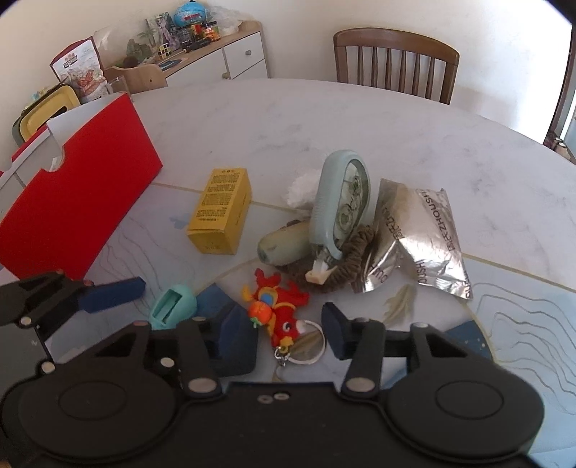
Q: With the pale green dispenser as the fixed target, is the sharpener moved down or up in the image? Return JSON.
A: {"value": "up"}
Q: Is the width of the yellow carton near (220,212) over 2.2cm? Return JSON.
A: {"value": true}
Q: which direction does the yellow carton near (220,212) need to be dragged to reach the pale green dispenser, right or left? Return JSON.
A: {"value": "right"}
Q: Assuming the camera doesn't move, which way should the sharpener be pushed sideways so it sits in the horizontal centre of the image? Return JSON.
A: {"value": "right"}
